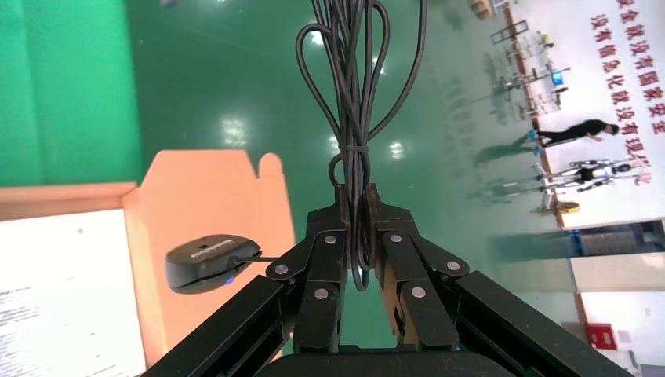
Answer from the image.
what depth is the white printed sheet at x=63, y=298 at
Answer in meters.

0.389

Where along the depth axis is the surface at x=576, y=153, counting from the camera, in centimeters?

428.5

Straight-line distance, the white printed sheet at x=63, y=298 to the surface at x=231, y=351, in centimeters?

43.2

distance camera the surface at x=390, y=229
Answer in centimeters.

12.2

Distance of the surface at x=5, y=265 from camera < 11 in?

no

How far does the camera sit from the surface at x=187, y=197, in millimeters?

472

